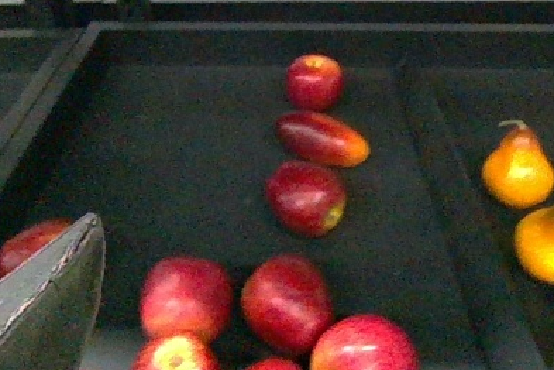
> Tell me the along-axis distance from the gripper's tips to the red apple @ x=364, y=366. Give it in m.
0.203m
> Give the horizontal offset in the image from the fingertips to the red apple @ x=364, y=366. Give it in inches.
2.0in to the right
